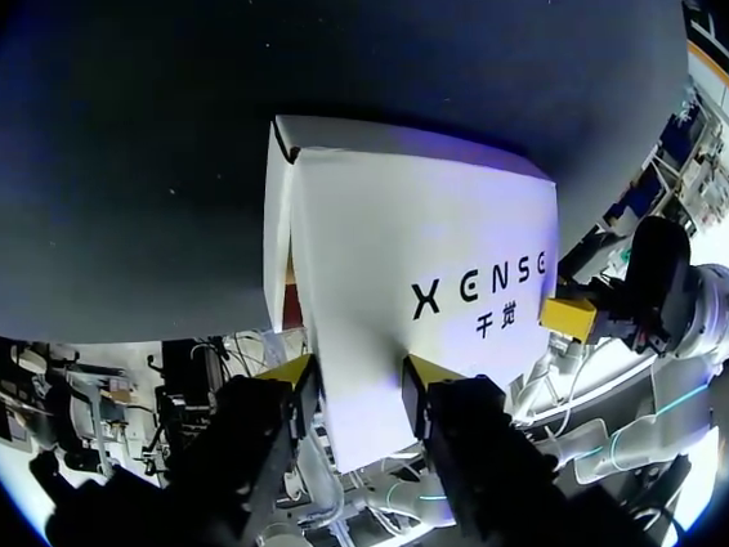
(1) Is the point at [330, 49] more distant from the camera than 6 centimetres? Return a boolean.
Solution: true
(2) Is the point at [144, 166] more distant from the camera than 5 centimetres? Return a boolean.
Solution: true
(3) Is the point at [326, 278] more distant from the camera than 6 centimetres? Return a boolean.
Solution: true
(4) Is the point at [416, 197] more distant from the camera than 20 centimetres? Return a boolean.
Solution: false
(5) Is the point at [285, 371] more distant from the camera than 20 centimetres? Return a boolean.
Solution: false
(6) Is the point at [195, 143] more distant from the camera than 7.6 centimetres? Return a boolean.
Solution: true
